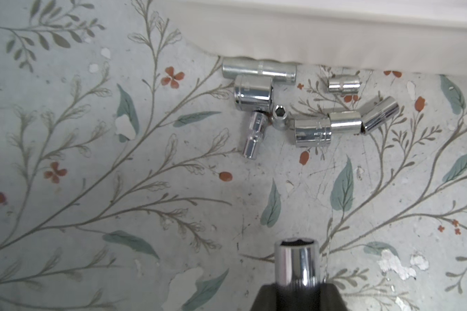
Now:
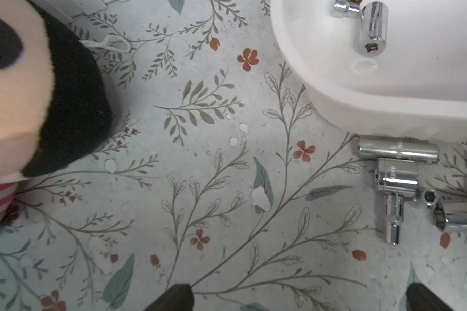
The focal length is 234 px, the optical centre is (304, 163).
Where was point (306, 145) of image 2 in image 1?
[175, 72]
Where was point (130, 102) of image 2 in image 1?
out of view
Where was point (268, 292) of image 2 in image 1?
[133, 218]
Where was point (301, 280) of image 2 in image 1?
[167, 204]
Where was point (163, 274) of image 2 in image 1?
[12, 212]
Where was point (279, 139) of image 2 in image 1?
[145, 65]
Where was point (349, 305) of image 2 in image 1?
[214, 223]
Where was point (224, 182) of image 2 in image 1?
[83, 111]
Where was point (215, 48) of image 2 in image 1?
out of view
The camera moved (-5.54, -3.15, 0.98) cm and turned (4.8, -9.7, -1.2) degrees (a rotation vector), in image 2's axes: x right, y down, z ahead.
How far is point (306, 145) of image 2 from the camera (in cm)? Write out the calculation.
In image 1: (175, 72)
Lens distortion: small, but non-square pixels can throw off triangulation
Depth by eye ~ 15.4 cm
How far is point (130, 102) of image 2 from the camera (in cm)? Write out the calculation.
In image 1: out of view, so can't triangulate
Depth by eye ~ 17.7 cm
